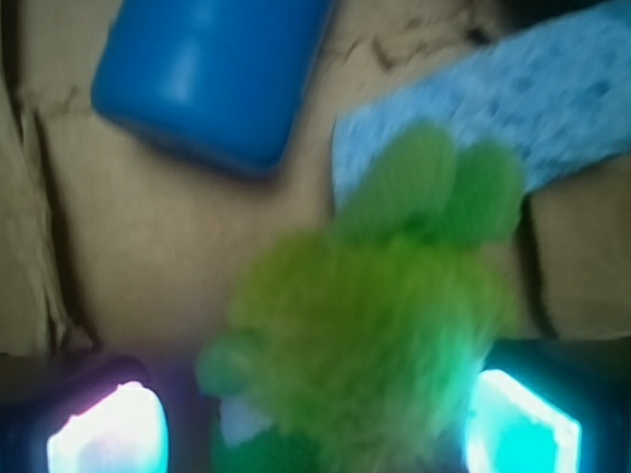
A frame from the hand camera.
Depth of the light blue sponge @ (529, 93) from the viewer? No need to be exact.
Around 7 cm.
What's the z-distance of point (560, 197) from the camera? No need to be exact.
Around 9 cm.
Looking at this photo, what's the depth of point (561, 60)? No need to be exact.
Around 7 cm.
If you stretched a string from point (148, 273) straight to the light blue sponge @ (529, 93), how long would it be? No need to be exact.
Around 8 cm.
What depth would a depth sensor at the camera report for point (3, 154)? No need to be exact.
Around 8 cm.
depth from camera for point (112, 161)
No need to be exact.
Around 8 cm.
